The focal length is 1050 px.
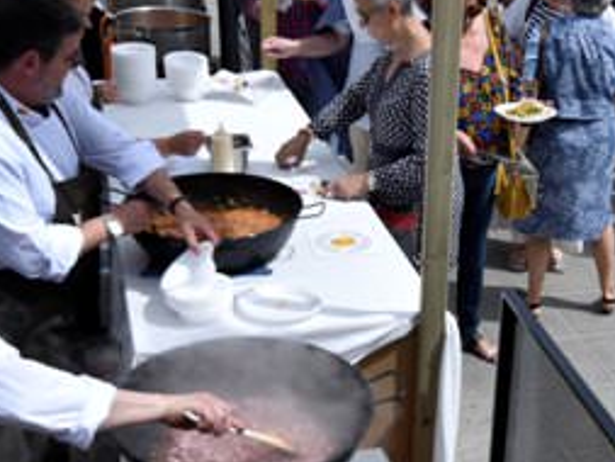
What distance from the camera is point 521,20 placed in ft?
18.9

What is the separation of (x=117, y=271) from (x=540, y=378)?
5.57 ft

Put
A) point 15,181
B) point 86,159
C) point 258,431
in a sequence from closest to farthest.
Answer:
point 258,431 < point 15,181 < point 86,159

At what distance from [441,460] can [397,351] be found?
38 cm

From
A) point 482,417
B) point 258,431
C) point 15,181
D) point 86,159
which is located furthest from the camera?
point 482,417

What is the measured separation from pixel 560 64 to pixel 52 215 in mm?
2562

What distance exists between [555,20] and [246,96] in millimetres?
1667

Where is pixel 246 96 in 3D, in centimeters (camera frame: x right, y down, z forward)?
(-30, -70, 568)

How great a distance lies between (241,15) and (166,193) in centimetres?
502

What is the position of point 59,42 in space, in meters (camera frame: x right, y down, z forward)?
(-0.70, -0.53, 3.21)

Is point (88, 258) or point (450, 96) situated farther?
point (88, 258)

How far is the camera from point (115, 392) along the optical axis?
2.33 meters

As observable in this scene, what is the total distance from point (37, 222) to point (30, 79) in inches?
16.3

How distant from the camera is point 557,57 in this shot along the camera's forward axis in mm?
4910

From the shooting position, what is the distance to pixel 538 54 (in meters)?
4.97

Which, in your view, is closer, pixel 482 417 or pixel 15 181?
pixel 15 181

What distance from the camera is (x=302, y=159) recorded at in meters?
4.69

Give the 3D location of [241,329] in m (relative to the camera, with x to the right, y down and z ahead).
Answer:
(-0.20, 0.31, 3.30)

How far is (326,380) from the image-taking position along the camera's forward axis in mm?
2843

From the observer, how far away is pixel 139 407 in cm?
231

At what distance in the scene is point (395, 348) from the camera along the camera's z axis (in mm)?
3429

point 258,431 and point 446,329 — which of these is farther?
point 446,329

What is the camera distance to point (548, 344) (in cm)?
249
